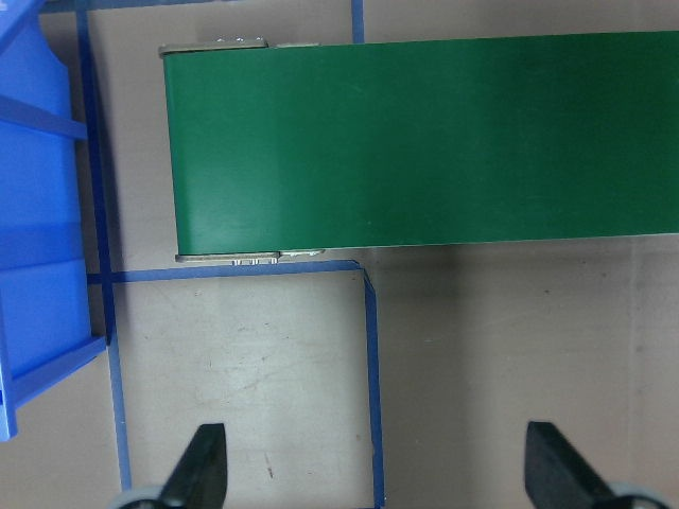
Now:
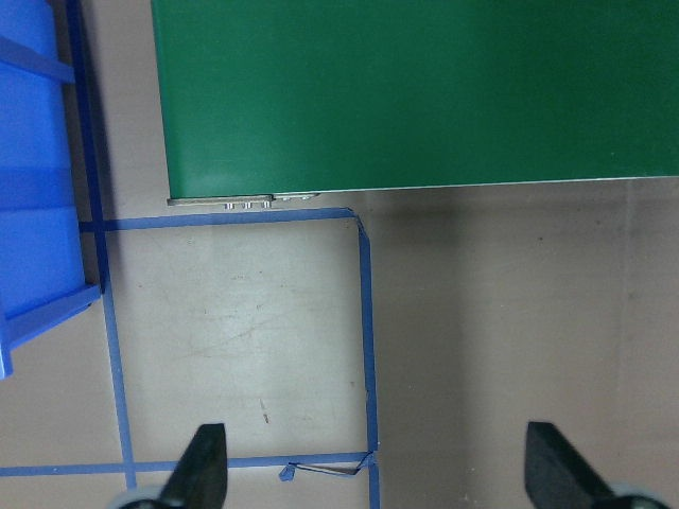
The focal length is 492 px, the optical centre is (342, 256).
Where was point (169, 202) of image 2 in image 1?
[177, 258]
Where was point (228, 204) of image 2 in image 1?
[236, 260]
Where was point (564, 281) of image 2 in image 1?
[571, 333]
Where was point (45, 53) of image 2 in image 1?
[59, 112]
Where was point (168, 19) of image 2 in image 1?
[180, 83]
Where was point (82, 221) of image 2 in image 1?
[90, 273]
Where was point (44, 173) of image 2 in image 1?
[54, 228]
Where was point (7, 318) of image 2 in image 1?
[14, 377]
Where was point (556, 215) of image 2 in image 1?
[561, 268]
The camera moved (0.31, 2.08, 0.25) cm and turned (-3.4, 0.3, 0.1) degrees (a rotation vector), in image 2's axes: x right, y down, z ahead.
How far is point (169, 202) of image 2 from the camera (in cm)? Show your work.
Match in image 1: (177, 258)
Lens distortion: small
Corrected for the turn = (177, 258) rotated by (3.4, -0.3, -0.1) degrees = (174, 229)
Parallax in y = 229 - 202 = 27 px
Pixels from centre = 229 - 256 = -27 px
Depth = (focal length * move down - pixels from centre * move ahead) / parallax = (492 * 2.08 - (-27) * 0.25) / 27 = (1023.36 - (-6.75)) / 27 = 1030.11 / 27 = 38.2 cm
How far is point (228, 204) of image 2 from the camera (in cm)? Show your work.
Match in image 1: (236, 260)
Lens distortion: small
Corrected for the turn = (236, 260) rotated by (3.4, -0.3, -0.1) degrees = (233, 231)
Parallax in y = 231 - 204 = 27 px
Pixels from centre = 231 - 256 = -25 px
Depth = (focal length * move down - pixels from centre * move ahead) / parallax = (492 * 2.08 - (-25) * 0.25) / 27 = (1023.36 - (-6.25)) / 27 = 1029.61 / 27 = 38.1 cm
